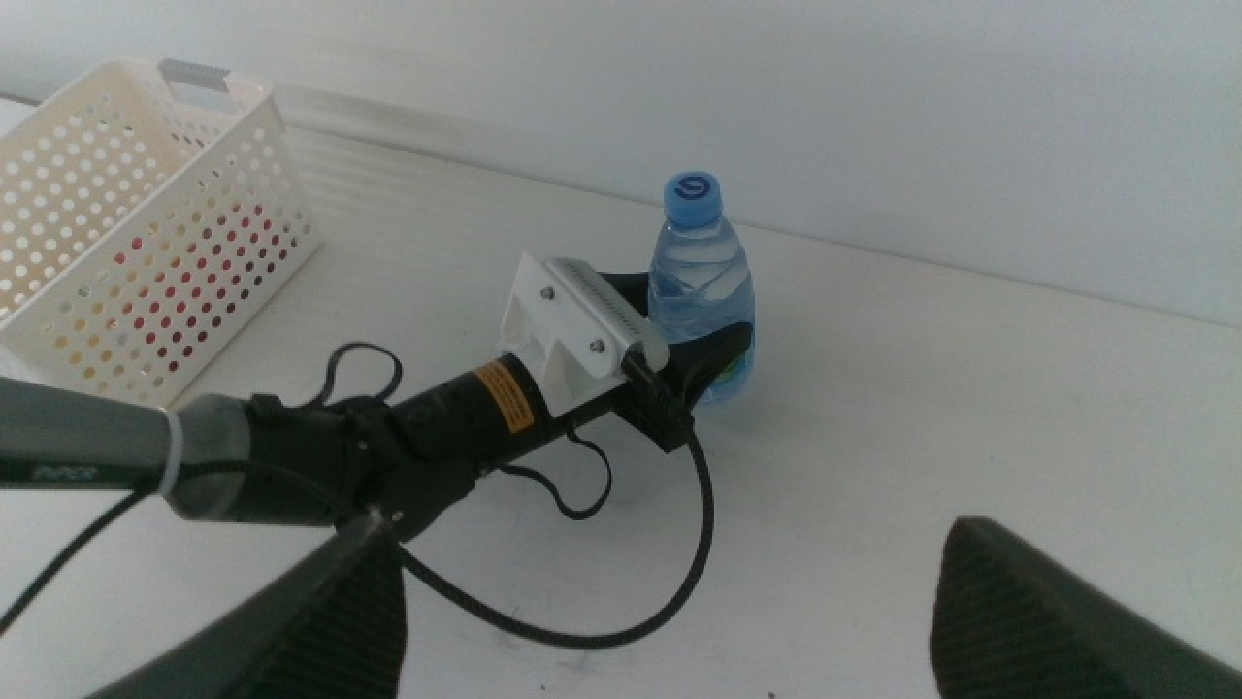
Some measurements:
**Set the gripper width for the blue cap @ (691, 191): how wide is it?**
2.9cm.

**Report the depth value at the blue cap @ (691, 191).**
45.7cm.

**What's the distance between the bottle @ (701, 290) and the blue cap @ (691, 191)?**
6.1cm.

